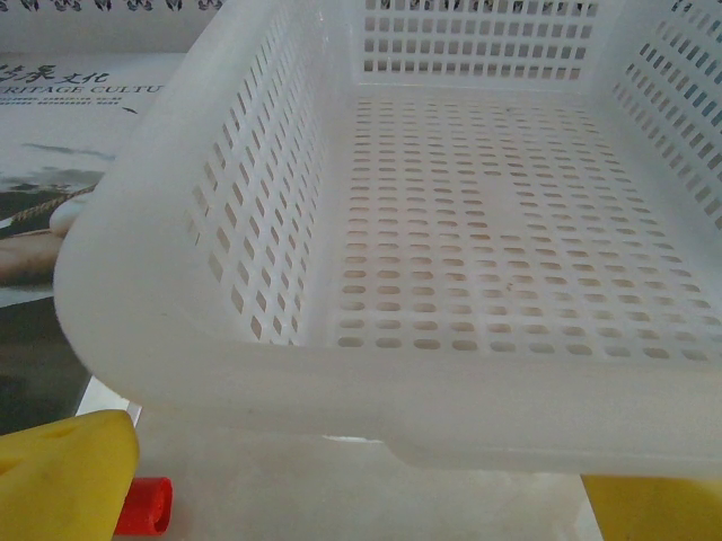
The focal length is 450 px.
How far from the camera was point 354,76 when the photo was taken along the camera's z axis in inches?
13.23

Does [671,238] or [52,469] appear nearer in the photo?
[52,469]

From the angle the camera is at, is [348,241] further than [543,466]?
Yes

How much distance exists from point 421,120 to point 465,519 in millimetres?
249

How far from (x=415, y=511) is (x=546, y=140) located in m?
0.25

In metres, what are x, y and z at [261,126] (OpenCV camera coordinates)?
(-0.035, -0.056, 0.169)

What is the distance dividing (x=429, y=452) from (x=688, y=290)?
0.686 ft

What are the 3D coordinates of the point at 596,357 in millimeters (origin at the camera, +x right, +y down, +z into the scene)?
(99, 34, 180)

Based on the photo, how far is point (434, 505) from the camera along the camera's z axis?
148mm

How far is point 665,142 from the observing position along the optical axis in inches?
10.19

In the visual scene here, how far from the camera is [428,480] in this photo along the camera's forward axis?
0.505ft

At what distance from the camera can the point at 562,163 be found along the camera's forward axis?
27.3 centimetres

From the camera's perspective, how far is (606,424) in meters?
0.06

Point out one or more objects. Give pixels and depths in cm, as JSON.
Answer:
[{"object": "white basket", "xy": [339, 389], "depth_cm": 6.4}]

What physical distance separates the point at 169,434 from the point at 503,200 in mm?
201

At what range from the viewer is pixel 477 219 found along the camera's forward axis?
23.7 centimetres

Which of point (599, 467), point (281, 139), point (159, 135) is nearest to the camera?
point (599, 467)

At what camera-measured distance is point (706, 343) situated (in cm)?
18.4
